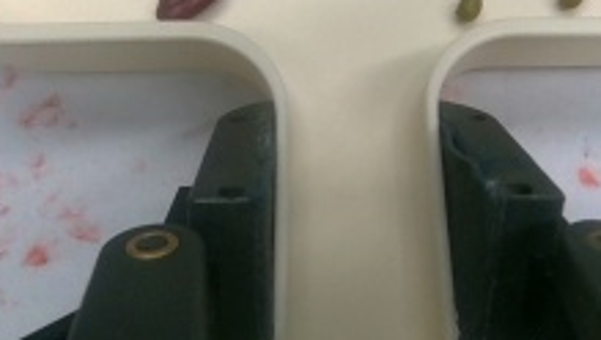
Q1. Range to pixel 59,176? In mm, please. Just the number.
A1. 112

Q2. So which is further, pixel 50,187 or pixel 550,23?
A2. pixel 50,187

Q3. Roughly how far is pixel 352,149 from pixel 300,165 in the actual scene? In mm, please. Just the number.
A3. 9

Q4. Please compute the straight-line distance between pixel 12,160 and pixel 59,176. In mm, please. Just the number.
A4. 10

